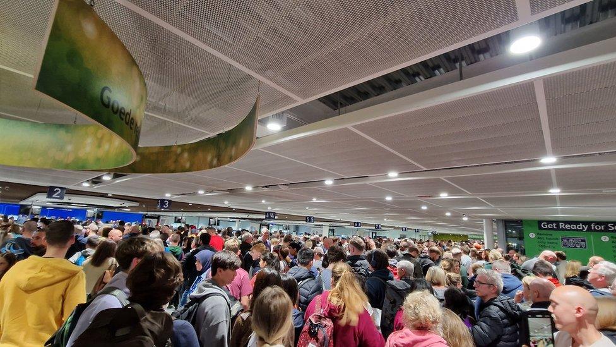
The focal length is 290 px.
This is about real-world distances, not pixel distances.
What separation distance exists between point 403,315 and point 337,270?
880 millimetres

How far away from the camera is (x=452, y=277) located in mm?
4359

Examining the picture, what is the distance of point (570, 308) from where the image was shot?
5.92ft

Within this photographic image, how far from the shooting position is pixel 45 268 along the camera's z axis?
2250 mm

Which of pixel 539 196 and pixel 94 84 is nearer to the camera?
pixel 94 84

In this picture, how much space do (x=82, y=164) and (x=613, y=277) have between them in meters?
7.01

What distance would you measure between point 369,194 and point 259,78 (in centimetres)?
713

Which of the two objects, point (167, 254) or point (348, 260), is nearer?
point (167, 254)

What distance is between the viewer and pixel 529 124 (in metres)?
3.28

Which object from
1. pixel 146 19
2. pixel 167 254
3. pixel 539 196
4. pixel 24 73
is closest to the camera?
pixel 167 254

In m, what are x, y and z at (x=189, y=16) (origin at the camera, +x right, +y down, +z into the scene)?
(-0.80, -1.06, 1.98)

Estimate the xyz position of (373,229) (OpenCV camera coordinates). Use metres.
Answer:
(8.59, 7.31, 38.34)

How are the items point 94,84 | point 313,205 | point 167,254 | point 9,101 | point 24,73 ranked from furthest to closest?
point 313,205
point 9,101
point 24,73
point 167,254
point 94,84

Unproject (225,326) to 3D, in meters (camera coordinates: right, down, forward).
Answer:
(-0.61, 1.12, 2.14)

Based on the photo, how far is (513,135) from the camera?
366cm

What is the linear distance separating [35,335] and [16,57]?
2.41 metres

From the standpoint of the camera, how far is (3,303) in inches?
87.9

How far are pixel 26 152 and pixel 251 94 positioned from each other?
2.84 metres

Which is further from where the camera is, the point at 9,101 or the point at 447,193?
the point at 447,193

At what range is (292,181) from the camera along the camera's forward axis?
7809 millimetres

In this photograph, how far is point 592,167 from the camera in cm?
479

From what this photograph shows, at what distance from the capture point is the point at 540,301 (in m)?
3.15

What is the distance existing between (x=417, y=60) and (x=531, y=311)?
6.83ft
